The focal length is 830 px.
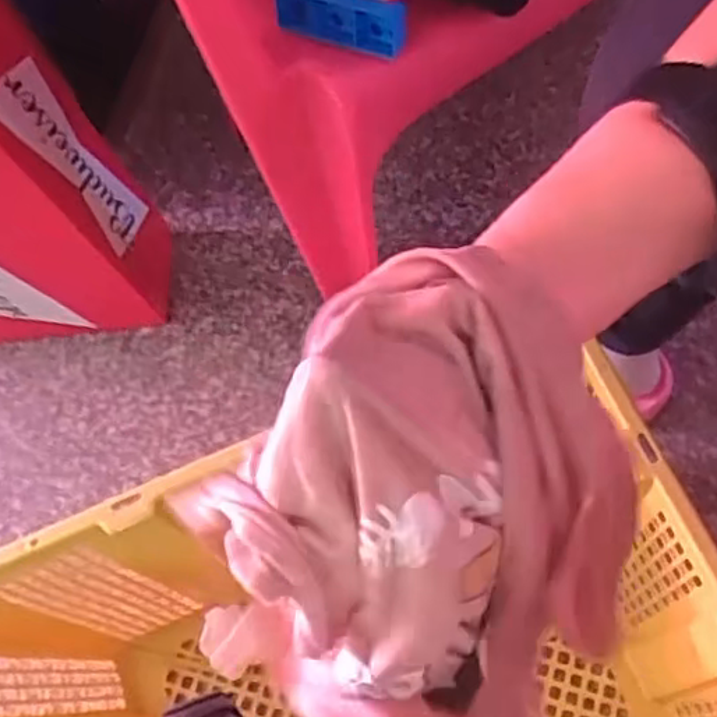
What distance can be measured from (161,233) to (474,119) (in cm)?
39.8

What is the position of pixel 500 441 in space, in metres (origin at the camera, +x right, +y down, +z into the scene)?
(0.044, 0.025, 0.248)

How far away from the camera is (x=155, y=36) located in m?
0.973

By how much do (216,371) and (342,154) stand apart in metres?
0.342

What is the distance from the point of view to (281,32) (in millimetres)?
599

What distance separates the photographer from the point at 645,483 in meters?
0.522

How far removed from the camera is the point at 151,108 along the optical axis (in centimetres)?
103.6

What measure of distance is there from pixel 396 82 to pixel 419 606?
0.463 m

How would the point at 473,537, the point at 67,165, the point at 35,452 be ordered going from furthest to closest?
the point at 35,452, the point at 67,165, the point at 473,537

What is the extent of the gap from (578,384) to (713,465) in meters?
0.571

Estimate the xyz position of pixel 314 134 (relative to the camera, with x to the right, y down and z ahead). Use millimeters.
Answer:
(-29, -162, 609)

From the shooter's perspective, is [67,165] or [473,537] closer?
[473,537]

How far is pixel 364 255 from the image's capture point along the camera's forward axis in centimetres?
68.5

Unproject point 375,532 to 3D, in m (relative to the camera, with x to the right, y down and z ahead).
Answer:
(0.005, 0.044, 0.213)

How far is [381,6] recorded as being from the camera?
0.566 metres

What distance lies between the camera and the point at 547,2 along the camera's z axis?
23.80 inches

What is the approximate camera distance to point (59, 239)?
752 mm

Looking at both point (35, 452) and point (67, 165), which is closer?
point (67, 165)

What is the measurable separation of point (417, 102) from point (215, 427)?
1.331ft

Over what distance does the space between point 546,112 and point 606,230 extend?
2.484 feet

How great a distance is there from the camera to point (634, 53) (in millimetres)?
380

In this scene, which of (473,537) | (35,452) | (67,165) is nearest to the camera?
(473,537)
